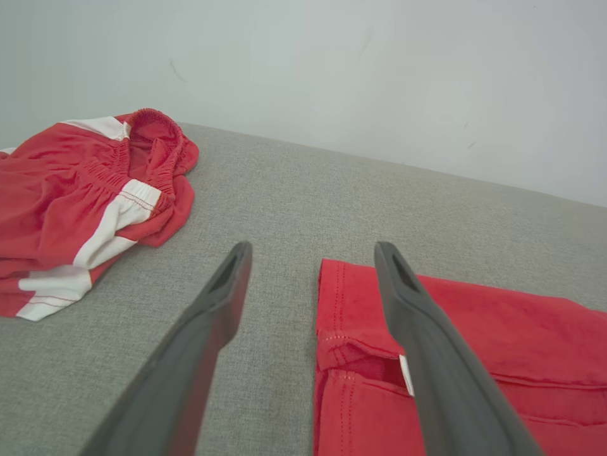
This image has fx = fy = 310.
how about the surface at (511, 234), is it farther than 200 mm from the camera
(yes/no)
Yes.

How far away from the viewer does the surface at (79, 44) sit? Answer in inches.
20.5 in.

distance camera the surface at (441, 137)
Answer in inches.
23.7 in.

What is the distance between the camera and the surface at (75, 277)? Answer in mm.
201 mm.

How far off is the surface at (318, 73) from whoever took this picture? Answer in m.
0.537 m.

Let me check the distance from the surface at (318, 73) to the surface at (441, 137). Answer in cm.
27.5 cm.

